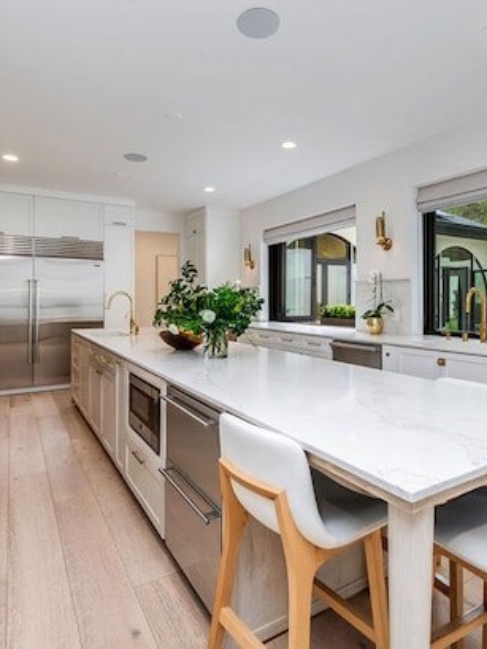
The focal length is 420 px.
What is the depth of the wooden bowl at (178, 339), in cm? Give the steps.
Opposite edges: (159, 335), (203, 341)
True span ≈ 28.7 cm
Span in pixels = √((203 − 159)² + (341 − 335)²) = 44 px
Depth = focal length × true span ÷ span in pixels = 420 × 28.7 ÷ 44 = 274.0 cm
